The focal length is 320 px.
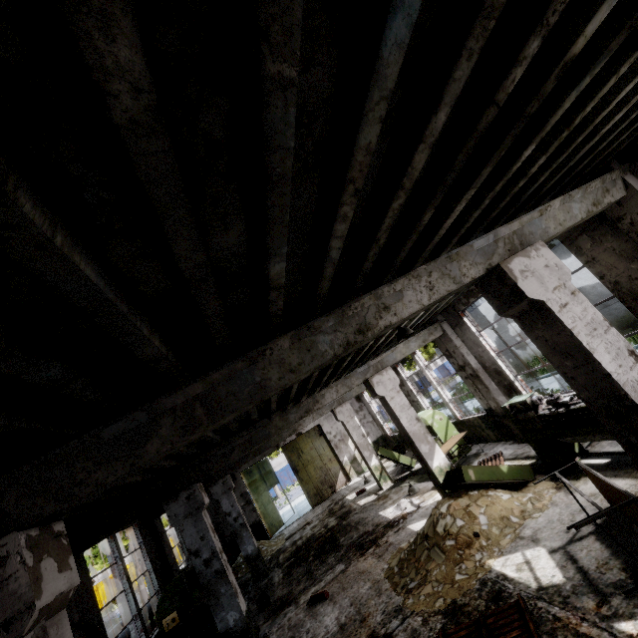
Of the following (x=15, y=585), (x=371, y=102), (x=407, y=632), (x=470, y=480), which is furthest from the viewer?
(x=470, y=480)

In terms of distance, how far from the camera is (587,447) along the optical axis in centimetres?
725

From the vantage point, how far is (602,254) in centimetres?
591

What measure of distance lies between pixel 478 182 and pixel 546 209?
224 cm

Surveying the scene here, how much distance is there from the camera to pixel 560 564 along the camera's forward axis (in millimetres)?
4691

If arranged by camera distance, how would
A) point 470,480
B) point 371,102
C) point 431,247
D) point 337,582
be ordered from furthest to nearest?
point 337,582 → point 470,480 → point 431,247 → point 371,102

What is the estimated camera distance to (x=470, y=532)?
6.31 meters

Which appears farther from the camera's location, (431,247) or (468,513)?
(468,513)

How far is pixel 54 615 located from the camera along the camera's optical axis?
243 centimetres

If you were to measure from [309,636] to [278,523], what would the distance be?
1342cm

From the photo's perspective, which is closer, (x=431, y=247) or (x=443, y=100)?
(x=443, y=100)

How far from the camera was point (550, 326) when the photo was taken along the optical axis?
12.6 feet

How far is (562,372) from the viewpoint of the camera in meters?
3.98

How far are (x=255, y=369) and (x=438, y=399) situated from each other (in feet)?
106

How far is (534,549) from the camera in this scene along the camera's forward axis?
527 centimetres

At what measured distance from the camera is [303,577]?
9.92 meters

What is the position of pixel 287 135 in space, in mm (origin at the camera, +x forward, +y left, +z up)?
(1389, 137, 801)

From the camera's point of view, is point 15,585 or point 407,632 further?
point 407,632

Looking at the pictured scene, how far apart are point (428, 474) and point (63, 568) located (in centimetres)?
849

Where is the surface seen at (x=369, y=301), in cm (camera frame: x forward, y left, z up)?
(346, -55, 19)

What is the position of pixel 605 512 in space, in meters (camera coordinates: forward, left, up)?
(3.89, -3.50, -2.36)

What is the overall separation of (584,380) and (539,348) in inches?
22.3

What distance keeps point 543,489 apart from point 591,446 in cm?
168
